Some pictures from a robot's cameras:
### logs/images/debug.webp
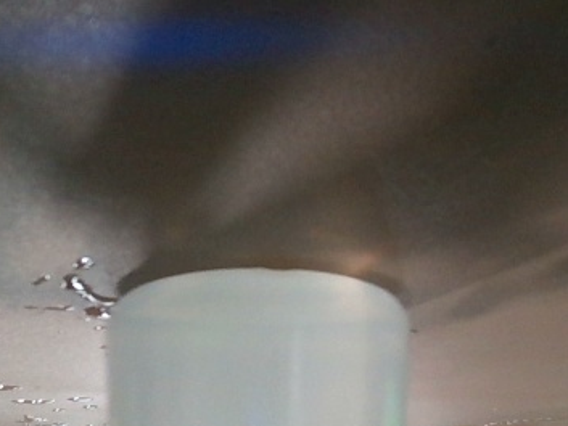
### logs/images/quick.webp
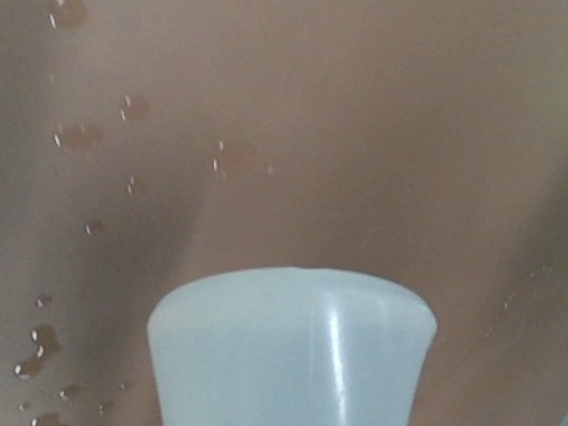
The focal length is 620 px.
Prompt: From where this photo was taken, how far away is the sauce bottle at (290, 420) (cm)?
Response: 12.5 cm

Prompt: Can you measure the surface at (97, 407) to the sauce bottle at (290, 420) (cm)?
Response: 26.6 cm

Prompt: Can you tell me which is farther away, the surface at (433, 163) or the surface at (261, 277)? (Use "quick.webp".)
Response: the surface at (433, 163)

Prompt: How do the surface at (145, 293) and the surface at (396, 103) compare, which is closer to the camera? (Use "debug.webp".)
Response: the surface at (396, 103)

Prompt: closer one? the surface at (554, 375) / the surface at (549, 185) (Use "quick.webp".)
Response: the surface at (549, 185)

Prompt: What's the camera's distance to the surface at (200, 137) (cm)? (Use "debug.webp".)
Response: 8.0 cm

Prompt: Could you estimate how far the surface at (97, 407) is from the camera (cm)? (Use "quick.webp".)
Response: 35.8 cm

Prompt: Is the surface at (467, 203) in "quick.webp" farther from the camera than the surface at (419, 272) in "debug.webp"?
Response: yes

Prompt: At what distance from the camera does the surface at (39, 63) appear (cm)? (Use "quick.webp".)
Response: 24.8 cm

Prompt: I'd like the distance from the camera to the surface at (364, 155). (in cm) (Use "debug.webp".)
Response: 8.4 cm

